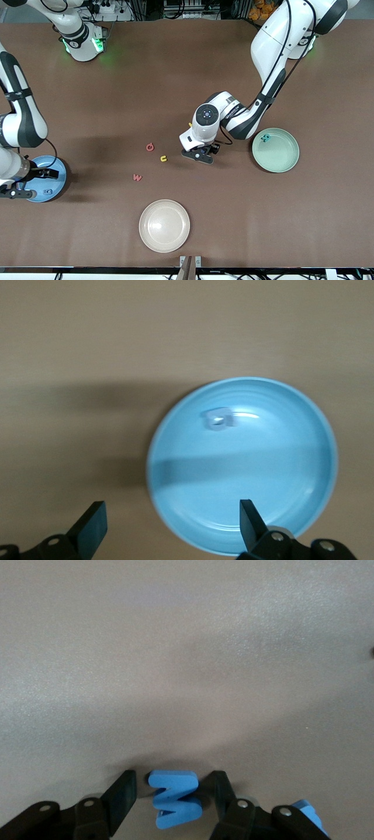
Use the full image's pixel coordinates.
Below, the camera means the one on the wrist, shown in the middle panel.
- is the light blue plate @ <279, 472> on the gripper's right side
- yes
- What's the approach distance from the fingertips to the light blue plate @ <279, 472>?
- 9.1 centimeters
